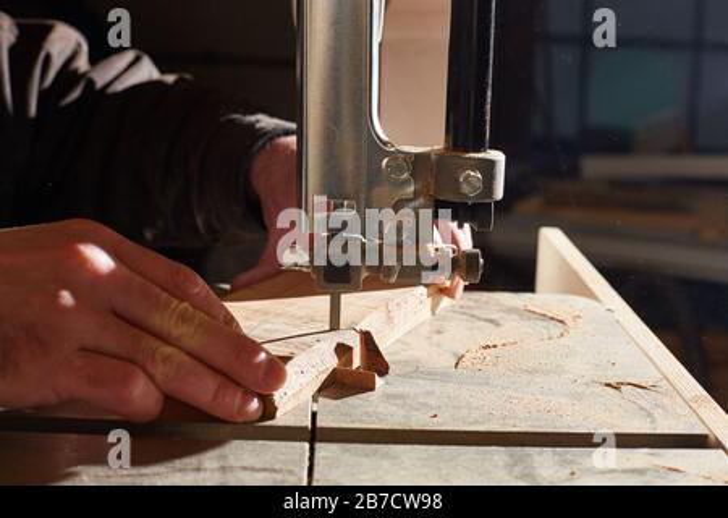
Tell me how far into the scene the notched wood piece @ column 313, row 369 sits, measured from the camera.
I'd estimate 73.3 centimetres.

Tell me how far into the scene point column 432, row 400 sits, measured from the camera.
I'd estimate 73.0 centimetres.

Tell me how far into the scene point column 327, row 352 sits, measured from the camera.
I'd estimate 75.3 centimetres.

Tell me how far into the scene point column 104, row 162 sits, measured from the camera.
I'd estimate 109.9 centimetres.

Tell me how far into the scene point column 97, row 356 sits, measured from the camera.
I'd estimate 68.3 centimetres.

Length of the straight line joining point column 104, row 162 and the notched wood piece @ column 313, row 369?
That's roughly 41.9 centimetres.

